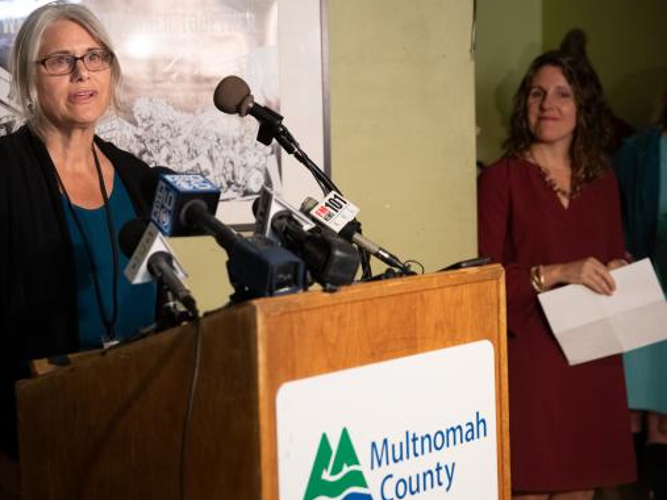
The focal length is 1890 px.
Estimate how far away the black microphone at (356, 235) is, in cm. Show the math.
Edges: (303, 202), (407, 274)
Real size across the view ≈ 23.6 cm
Size in the image = √((407 - 303)² + (274 - 202)²) = 126 px
Distance from the camera = focal length × real size / size in the image = 1890 × 23.6 / 126 = 354.0 cm
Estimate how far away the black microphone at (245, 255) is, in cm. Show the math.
Edges: (160, 175), (296, 292)
Real size across the view ≈ 28.6 cm
Size in the image = √((296 - 160)² + (292 - 175)²) = 179 px
Distance from the camera = focal length × real size / size in the image = 1890 × 28.6 / 179 = 302.0 cm
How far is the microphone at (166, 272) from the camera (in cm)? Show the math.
Edges: (131, 220), (190, 320)
Real size across the view ≈ 19.4 cm
Size in the image = √((190 - 131)² + (320 - 220)²) = 116 px
Distance from the camera = focal length × real size / size in the image = 1890 × 19.4 / 116 = 316.1 cm
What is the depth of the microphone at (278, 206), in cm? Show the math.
Edges: (262, 187), (314, 227)
Real size across the view ≈ 11.9 cm
Size in the image = √((314 - 262)² + (227 - 187)²) = 66 px
Distance from the camera = focal length × real size / size in the image = 1890 × 11.9 / 66 = 340.8 cm
